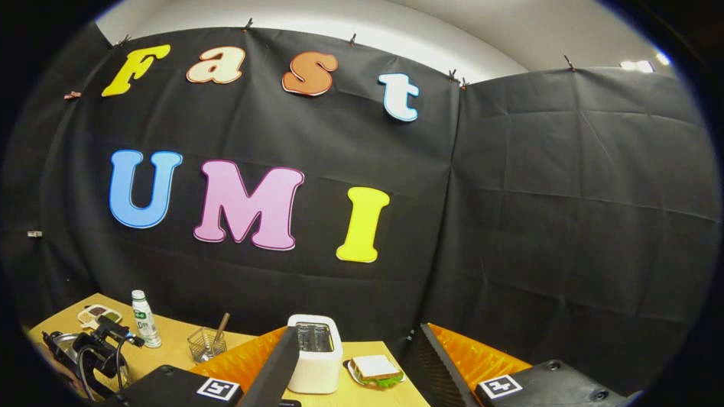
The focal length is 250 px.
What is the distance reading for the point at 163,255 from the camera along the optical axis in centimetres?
67.9

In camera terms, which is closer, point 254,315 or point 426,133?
point 254,315

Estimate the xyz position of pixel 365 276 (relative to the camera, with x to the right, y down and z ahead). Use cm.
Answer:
(1.6, 34.1, 96.3)

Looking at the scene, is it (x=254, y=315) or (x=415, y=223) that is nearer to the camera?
(x=254, y=315)

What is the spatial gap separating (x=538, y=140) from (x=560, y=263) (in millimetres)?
597

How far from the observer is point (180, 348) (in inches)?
16.73

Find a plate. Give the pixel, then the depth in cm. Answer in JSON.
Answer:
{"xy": [352, 372], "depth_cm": 51.6}

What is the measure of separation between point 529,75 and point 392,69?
2.494 ft

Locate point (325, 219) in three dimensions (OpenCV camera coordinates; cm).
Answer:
(-13.8, 6.8, 90.7)

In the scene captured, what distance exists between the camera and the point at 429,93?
1165mm

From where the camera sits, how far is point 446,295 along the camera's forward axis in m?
0.997

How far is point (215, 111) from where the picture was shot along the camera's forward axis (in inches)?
30.06

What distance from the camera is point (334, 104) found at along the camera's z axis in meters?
0.951

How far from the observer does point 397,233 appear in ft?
3.368

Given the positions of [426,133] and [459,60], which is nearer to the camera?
[426,133]

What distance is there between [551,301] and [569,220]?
1.139ft

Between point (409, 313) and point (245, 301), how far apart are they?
74.6 centimetres

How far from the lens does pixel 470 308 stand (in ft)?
2.928
